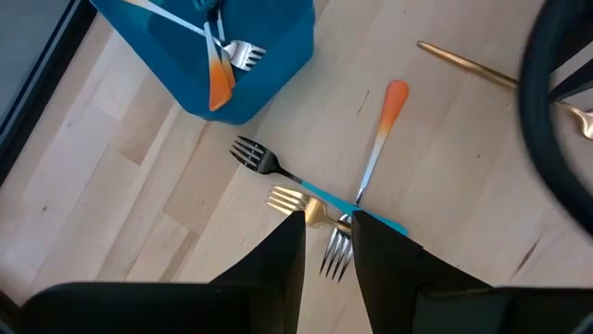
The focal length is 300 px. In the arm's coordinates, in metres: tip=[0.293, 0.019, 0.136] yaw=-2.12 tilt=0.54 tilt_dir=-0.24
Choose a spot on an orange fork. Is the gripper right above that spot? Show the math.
Orange fork: at (376, 159)
Going straight down, the gripper lands at: (343, 221)
Offset right in the image ~ 0.029 m
Offset up in the image ~ 0.052 m
Image right, in the arm's axes = (cos(yaw), sin(yaw)) = (cos(-2.12), sin(-2.12)) = (-0.522, -0.853)
Image up, in the arm's axes = (-sin(yaw), cos(yaw)) = (0.853, -0.522)
Move = offset right * image right + offset up * image up = 0.029 * (-0.522, -0.853) + 0.052 * (0.853, -0.522) = (0.029, -0.052) m
New position = tip + move = (0.293, 0.019) + (0.029, -0.052) = (0.322, -0.033) m
Distance to move = sqrt(0.029**2 + (-0.052)**2) = 0.060 m
Lined up (within 0.02 m)? 0.060 >= 0.02, so no
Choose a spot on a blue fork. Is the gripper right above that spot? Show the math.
Blue fork: at (323, 195)
Going straight down, the gripper lands at: (343, 221)
Offset right in the image ~ -0.016 m
Offset up in the image ~ 0.022 m
Image right, in the arm's axes = (cos(yaw), sin(yaw)) = (cos(-2.12), sin(-2.12)) = (-0.522, -0.853)
Image up, in the arm's axes = (-sin(yaw), cos(yaw)) = (0.853, -0.522)
Move = offset right * image right + offset up * image up = -0.016 * (-0.522, -0.853) + 0.022 * (0.853, -0.522) = (0.027, 0.002) m
New position = tip + move = (0.293, 0.019) + (0.027, 0.002) = (0.320, 0.021) m
Distance to move = sqrt(0.027**2 + 0.002**2) = 0.027 m
Lined up (within 0.02 m)? 0.027 >= 0.02, so no
